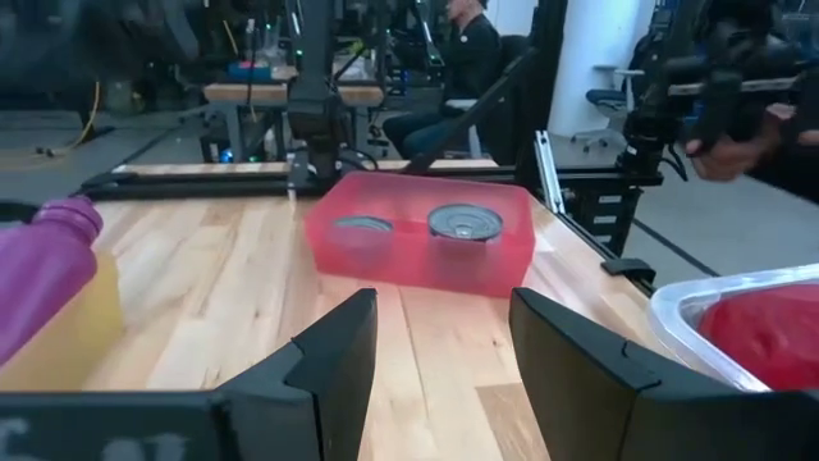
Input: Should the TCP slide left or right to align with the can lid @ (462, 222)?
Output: right
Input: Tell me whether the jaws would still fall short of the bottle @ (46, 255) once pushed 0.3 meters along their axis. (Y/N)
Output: N
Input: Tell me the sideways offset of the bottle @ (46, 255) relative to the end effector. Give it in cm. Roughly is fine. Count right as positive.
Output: -29
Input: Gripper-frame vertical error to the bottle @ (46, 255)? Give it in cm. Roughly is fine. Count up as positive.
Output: -7
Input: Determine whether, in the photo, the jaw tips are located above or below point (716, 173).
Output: below
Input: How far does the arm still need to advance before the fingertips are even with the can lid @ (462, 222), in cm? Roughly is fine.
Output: 35
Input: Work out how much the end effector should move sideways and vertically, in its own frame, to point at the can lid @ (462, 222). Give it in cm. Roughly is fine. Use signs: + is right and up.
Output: 5, -9
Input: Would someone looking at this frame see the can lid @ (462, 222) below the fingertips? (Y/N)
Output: N
